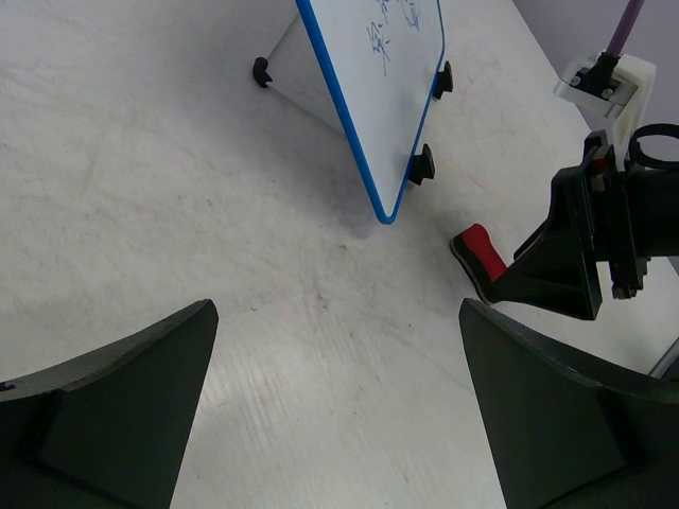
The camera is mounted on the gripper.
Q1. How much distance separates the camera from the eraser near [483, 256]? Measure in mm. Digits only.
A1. 370

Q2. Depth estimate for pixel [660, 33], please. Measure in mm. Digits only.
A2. 644

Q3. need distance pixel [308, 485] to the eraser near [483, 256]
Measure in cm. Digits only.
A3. 23.8

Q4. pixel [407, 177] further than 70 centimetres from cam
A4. nope

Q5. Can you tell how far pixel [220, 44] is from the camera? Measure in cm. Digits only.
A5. 32.9

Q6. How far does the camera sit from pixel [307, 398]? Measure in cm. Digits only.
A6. 25.4

